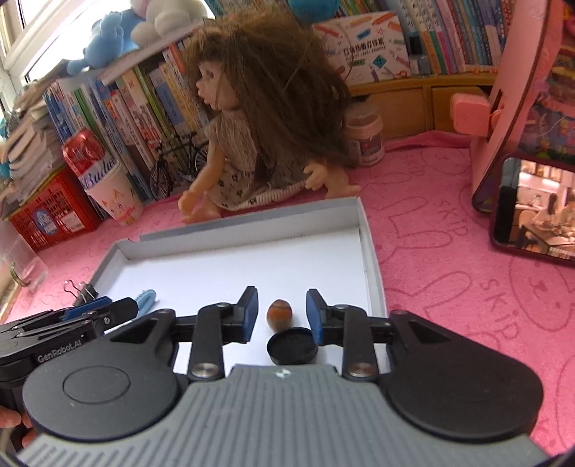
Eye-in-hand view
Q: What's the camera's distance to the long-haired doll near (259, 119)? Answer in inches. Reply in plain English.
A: 9.6 inches.
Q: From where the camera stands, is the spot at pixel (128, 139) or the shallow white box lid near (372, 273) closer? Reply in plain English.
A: I'd say the shallow white box lid near (372, 273).
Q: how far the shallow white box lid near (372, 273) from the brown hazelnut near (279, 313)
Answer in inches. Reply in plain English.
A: ~2.8 inches
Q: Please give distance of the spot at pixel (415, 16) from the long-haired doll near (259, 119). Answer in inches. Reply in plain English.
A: ~10.5 inches
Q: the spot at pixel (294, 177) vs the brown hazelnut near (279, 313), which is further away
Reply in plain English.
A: The spot at pixel (294, 177) is more distant.
